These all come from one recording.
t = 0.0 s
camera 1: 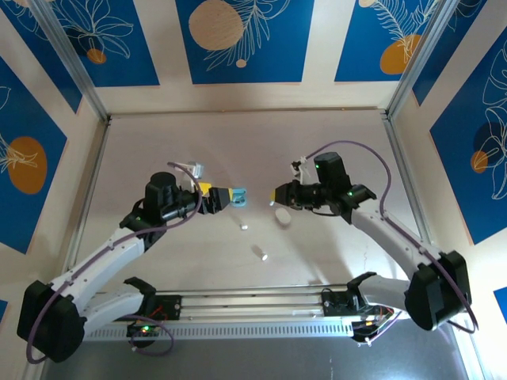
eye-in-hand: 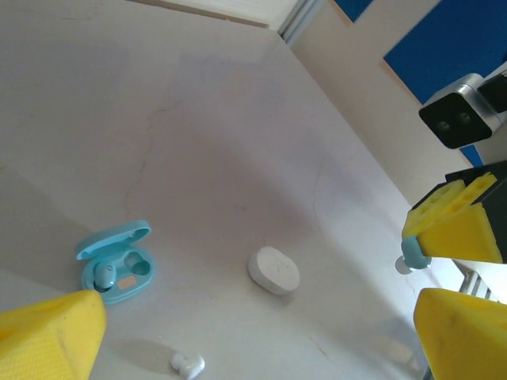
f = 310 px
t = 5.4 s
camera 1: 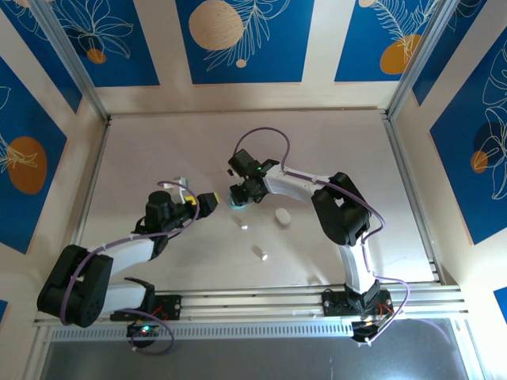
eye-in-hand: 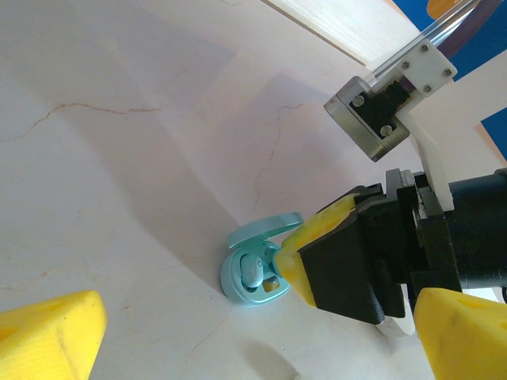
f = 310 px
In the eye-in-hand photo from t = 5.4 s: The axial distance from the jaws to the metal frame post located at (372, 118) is 7.8 centimetres.
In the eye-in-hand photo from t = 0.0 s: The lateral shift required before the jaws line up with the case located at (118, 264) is 11.5 centimetres to the left.
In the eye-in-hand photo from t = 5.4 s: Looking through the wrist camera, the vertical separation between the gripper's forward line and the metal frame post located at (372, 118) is 3.8 centimetres up.
